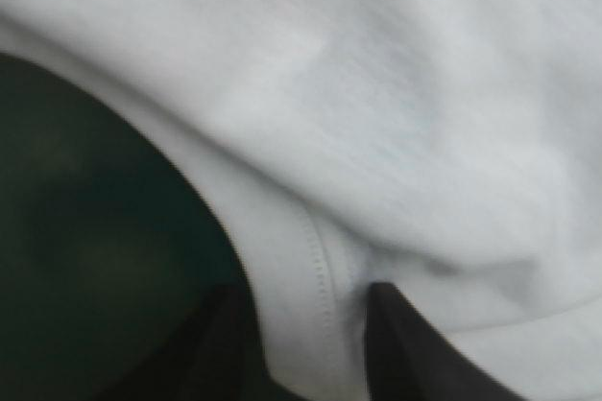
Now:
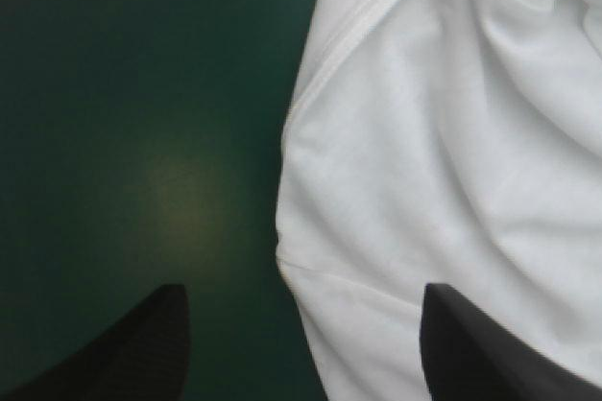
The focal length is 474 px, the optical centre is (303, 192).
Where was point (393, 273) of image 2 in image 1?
out of view
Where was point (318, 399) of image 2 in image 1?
out of view
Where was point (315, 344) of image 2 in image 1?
out of view
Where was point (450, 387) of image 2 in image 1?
on the gripper
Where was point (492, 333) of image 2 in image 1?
on the gripper
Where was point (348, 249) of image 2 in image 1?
out of view
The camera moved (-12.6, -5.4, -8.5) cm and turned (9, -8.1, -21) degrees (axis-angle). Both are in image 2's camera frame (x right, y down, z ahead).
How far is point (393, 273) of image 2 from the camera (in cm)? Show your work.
Match in image 1: out of view, so can't triangulate
Depth: about 18.2 cm
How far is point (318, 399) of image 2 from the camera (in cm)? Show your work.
Match in image 1: out of view, so can't triangulate
Depth: about 20.5 cm
